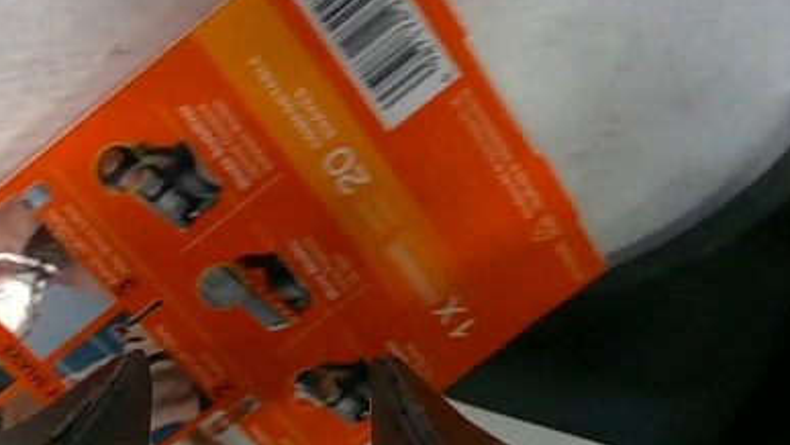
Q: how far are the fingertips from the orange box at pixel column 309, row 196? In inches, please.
1.5 inches
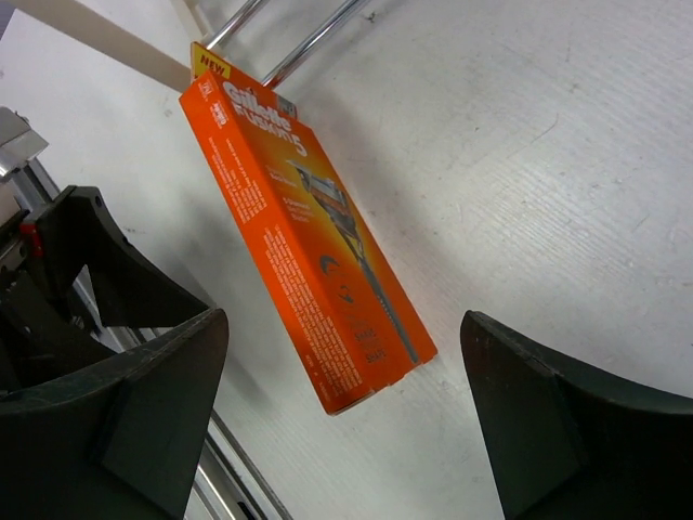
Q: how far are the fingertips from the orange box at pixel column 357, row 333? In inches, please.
1.3 inches
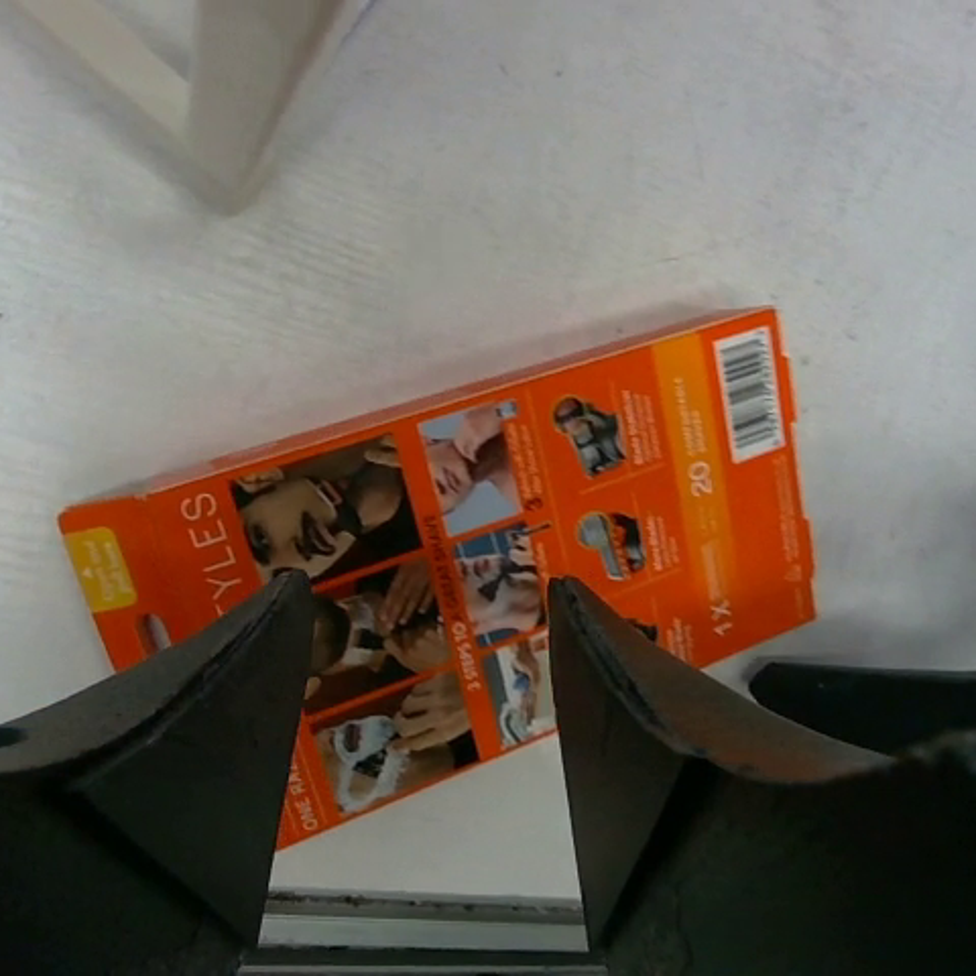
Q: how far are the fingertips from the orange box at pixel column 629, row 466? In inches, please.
3.3 inches
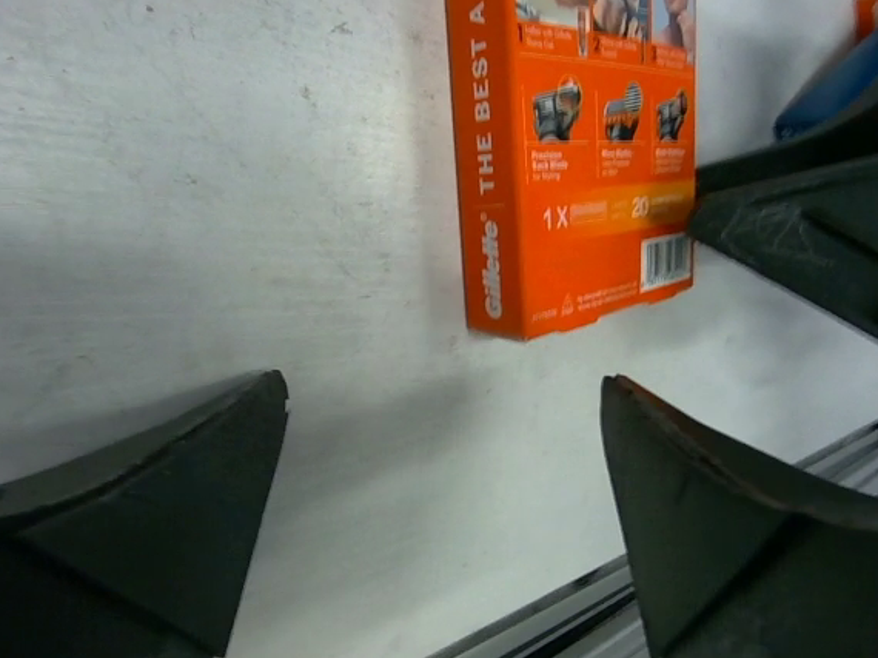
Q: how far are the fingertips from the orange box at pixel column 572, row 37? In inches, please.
4.2 inches
